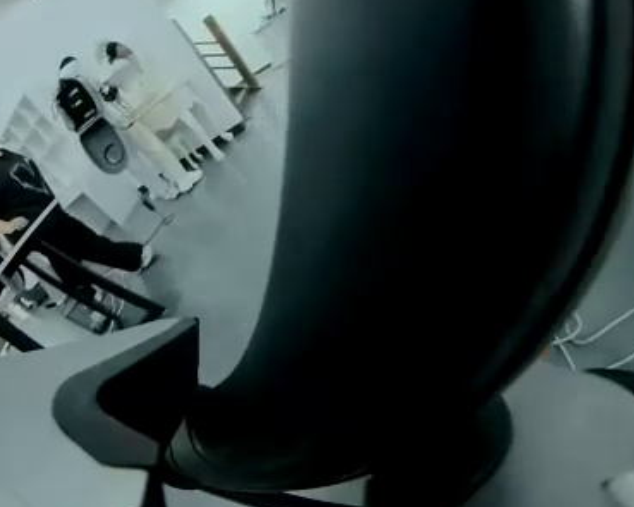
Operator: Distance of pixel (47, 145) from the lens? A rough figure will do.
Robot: Looks like 190 centimeters.
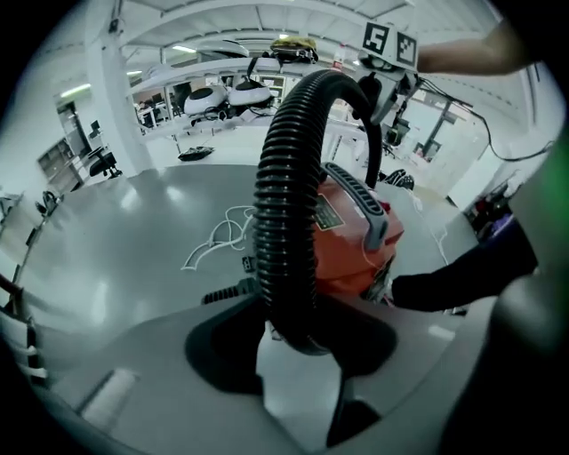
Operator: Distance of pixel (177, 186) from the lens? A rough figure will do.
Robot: Looks like 76 centimeters.
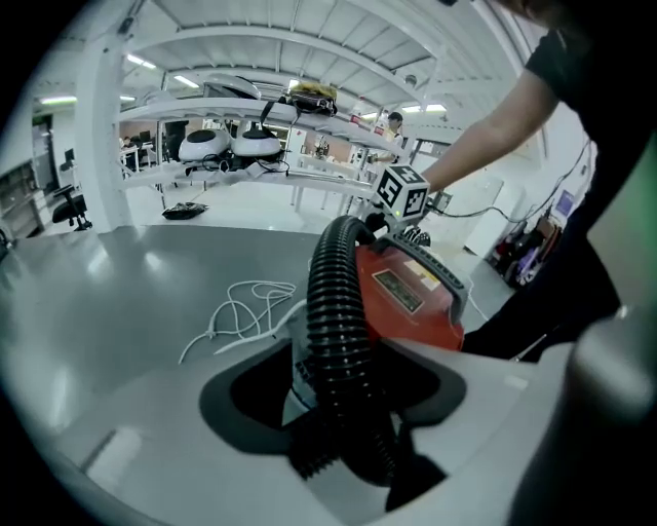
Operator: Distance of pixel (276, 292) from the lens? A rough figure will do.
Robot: Looks like 63 centimeters.
